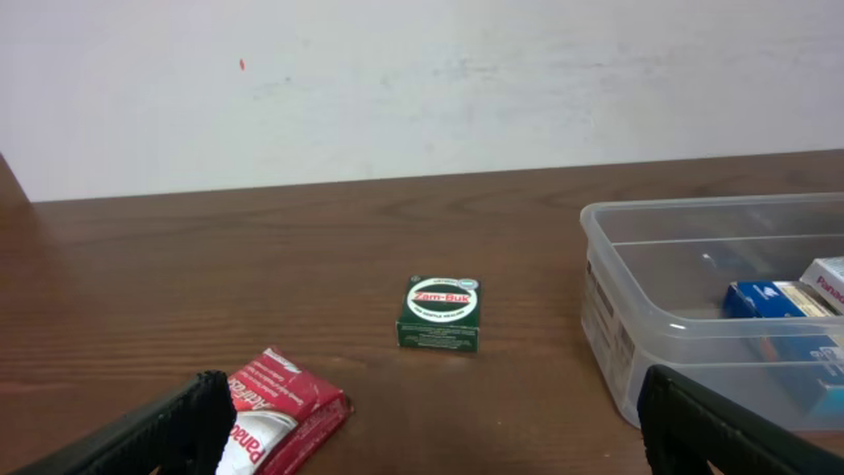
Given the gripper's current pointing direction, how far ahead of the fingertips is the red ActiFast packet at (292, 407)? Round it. 11 centimetres
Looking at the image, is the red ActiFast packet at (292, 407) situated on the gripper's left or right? Left
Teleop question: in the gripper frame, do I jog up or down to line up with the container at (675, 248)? Down
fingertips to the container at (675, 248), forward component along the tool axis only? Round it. 22 centimetres
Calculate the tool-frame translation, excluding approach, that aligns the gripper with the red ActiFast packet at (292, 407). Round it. Left by 8 centimetres and down by 13 centimetres
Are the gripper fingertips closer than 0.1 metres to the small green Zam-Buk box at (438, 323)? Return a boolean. False
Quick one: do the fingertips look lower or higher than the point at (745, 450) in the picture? Higher
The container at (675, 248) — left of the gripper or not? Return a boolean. False
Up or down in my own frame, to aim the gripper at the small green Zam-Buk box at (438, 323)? Down
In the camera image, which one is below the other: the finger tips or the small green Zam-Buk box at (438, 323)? The finger tips
